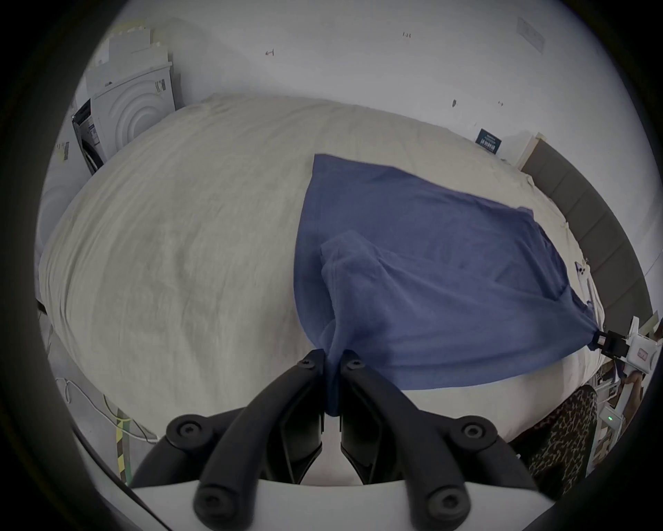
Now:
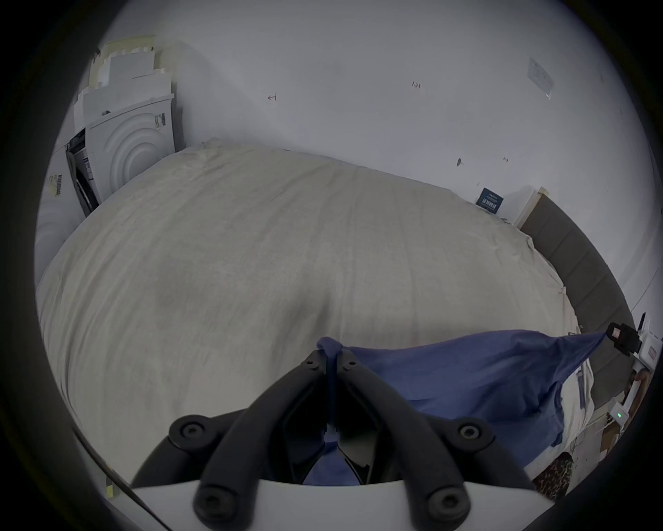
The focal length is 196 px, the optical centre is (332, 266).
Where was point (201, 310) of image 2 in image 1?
[219, 180]
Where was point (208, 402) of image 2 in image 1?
[216, 242]
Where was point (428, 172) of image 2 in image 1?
[425, 112]
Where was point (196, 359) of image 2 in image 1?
[210, 211]
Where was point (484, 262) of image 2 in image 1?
[482, 175]
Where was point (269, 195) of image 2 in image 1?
[276, 118]
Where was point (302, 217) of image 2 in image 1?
[308, 127]
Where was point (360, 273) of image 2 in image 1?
[363, 156]
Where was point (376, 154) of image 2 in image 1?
[373, 96]
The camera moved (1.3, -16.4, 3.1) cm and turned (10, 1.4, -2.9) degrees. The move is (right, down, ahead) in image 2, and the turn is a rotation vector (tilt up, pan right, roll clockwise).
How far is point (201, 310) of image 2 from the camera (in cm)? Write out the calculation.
In image 1: (219, 180)
Lens distortion: too large to triangulate
Estimated depth ≈ 24.3 cm
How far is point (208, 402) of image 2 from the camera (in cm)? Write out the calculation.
In image 1: (216, 242)
Lens distortion: too large to triangulate
Estimated depth ≈ 16.7 cm
